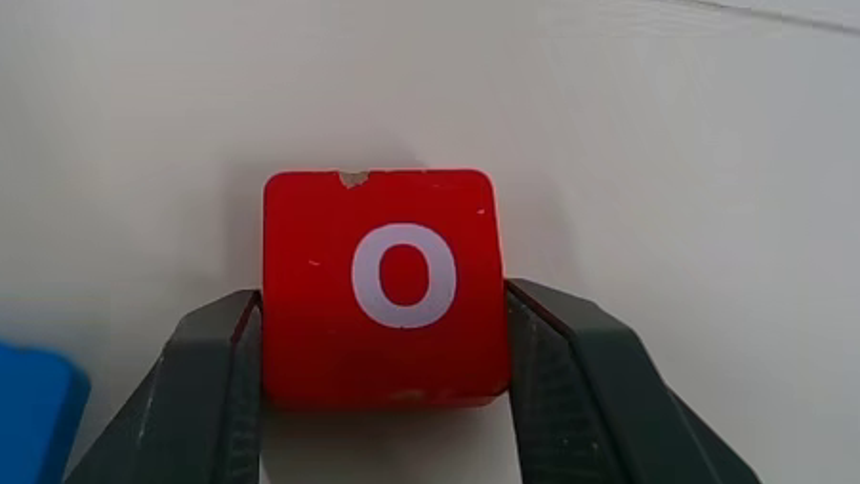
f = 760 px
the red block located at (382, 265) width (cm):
3.1
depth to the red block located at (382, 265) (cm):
9.9
